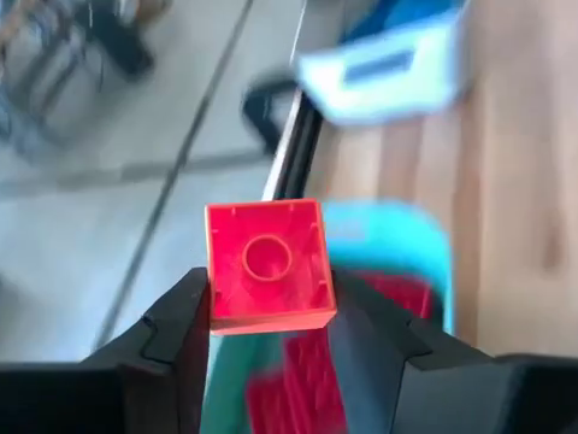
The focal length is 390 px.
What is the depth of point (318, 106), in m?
0.393
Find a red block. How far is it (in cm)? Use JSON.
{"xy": [269, 259], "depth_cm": 10.0}
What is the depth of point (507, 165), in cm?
26.9
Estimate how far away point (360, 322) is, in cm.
7.7
